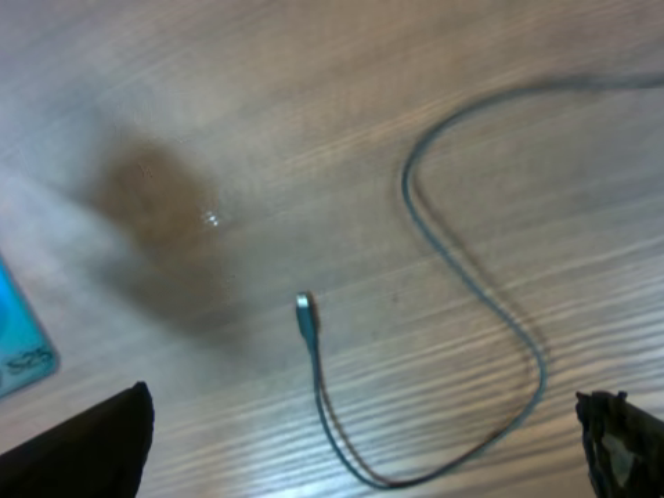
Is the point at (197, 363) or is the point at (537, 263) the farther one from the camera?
the point at (197, 363)

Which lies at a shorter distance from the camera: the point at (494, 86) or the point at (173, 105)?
the point at (494, 86)

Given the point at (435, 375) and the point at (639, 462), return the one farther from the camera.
the point at (435, 375)

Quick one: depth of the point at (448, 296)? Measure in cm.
30.7 centimetres

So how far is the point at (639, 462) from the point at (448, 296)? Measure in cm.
23.6 centimetres

